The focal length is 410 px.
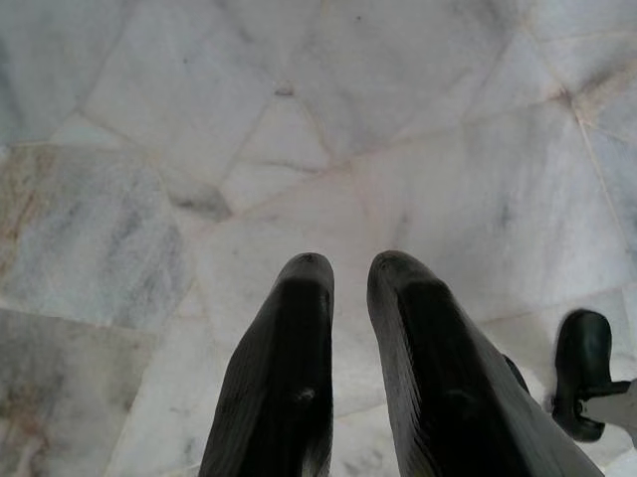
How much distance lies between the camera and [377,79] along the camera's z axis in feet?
2.324

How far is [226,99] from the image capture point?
0.748m

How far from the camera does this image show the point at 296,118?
2.377ft

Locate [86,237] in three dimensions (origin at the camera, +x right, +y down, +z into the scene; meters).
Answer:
(-0.454, -0.002, 0.771)

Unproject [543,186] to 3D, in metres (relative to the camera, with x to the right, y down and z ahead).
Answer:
(0.367, -0.086, 0.661)

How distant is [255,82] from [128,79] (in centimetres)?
27.7

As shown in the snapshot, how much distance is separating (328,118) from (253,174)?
16.8 centimetres

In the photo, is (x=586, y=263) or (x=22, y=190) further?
(x=22, y=190)

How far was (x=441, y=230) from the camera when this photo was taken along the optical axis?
2.225 feet

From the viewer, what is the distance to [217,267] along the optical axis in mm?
732

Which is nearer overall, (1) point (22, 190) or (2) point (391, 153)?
(2) point (391, 153)

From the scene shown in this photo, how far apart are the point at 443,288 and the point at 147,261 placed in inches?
29.50

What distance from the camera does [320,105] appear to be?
719 millimetres

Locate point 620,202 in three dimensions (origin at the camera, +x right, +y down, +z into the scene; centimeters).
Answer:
(48.3, -5.8, 64.5)

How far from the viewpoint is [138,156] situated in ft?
2.533

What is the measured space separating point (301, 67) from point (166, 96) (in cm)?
27.0

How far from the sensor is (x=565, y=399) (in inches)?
24.26

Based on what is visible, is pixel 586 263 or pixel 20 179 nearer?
pixel 586 263

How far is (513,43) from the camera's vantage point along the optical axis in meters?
0.682

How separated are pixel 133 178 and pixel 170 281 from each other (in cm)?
21.3

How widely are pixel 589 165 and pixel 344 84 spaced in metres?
0.431
